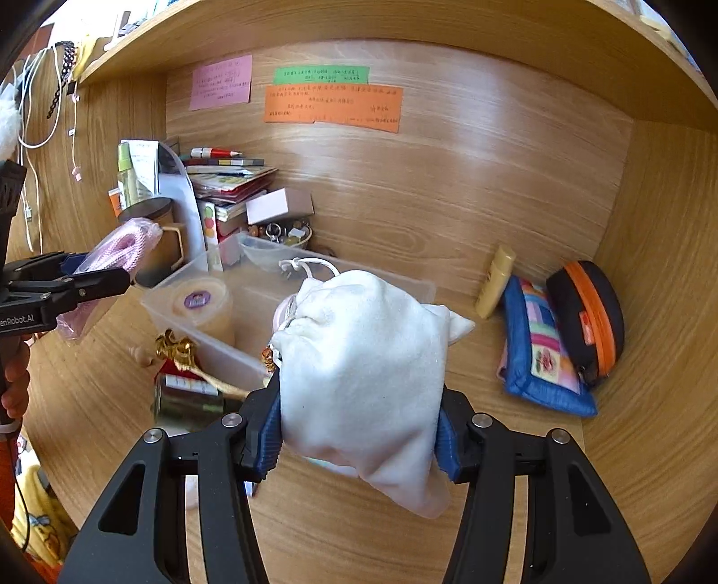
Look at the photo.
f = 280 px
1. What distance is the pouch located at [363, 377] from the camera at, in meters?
Around 0.082 m.
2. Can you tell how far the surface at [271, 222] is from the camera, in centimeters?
Maybe 37.0 cm.
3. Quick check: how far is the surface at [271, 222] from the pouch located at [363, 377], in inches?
Close to 13.3 in.
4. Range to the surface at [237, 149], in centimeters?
Approximately 38.5 cm.
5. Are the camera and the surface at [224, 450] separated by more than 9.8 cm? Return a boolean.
false
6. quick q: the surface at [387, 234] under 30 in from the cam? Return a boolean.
true
